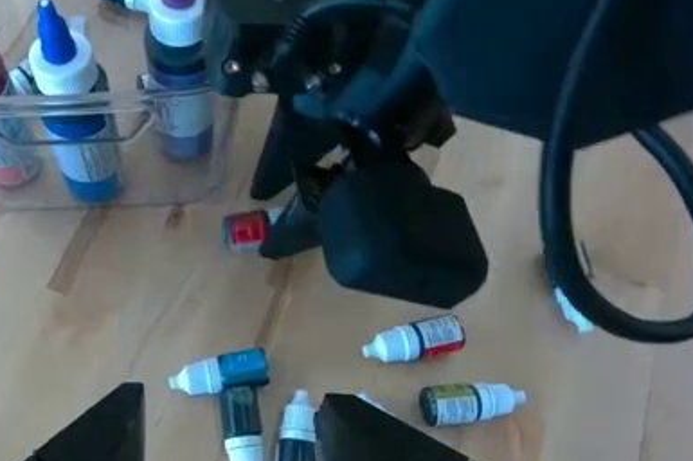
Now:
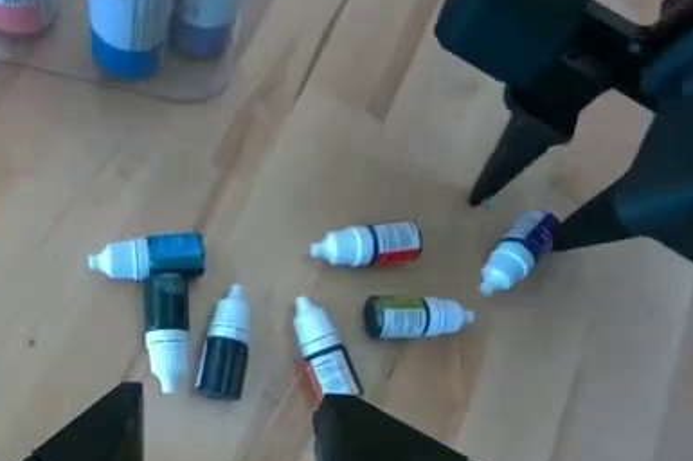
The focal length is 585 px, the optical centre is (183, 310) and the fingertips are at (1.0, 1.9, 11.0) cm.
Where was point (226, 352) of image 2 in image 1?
[296, 452]
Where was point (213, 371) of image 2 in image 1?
out of view
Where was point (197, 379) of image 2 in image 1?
out of view
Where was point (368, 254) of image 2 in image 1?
[415, 350]
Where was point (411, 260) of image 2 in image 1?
[456, 351]
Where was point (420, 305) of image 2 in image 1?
[470, 392]
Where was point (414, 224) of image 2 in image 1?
[455, 318]
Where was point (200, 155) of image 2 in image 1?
[256, 278]
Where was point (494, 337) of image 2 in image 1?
[551, 410]
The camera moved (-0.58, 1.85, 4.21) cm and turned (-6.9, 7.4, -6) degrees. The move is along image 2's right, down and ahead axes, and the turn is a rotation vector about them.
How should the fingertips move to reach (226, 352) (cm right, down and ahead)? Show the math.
Same point in image 1: (296, 452)
Lens distortion: small
Corrected for the turn = (296, 452) rotated by (6.9, -7.4, 6) degrees = (206, 384)
Disparity in y = 384 - 352 = 32 px
Pixels from centre = 384 - 310 = 74 px
Depth = (focal length · move down - pixels from centre · move ahead) / disparity = (585 · 1.85 - 74 · 4.21) / 32 = (1082.25 - 311.54) / 32 = 770.71 / 32 = 24.1 cm
Right of the camera = (x - centre x) · depth / focal length = (226 - 183) · 24.1 / 585 = 1.8 cm
Down from the camera = (y - centre y) · depth / focal length = (352 - 310) · 24.1 / 585 = 1.7 cm
Offset = (right, down, depth) - fingertips = (1.8, 1.7, 24.1) - (1.0, 1.9, 11.0) = (0.8, -0.2, 13.1) cm
If I closed now, would that point be between the fingertips? no
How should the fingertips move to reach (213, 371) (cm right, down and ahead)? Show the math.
Same point in image 1: out of view, so can't triangulate
Depth ≈ 23.6 cm
Right of the camera = (x - centre x) · depth / focal length = (213 - 183) · 23.6 / 585 = 1.2 cm
Down from the camera = (y - centre y) · depth / focal length = (371 - 310) · 23.6 / 585 = 2.5 cm
Offset = (right, down, depth) - fingertips = (1.2, 2.5, 23.6) - (1.0, 1.9, 11.0) = (0.2, 0.6, 12.6) cm
If I closed now, would that point be between the fingertips? no
